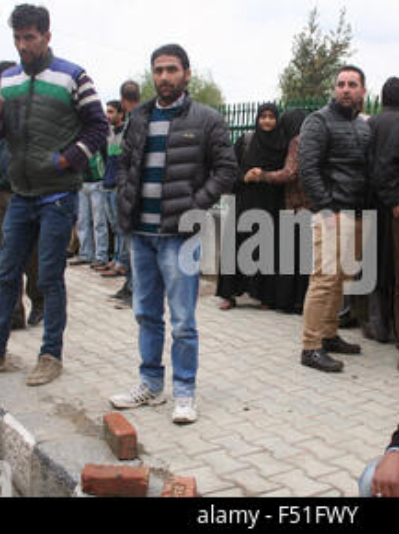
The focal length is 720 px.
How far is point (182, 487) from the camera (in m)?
3.00
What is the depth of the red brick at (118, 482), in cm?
300.2
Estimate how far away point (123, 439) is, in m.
3.45
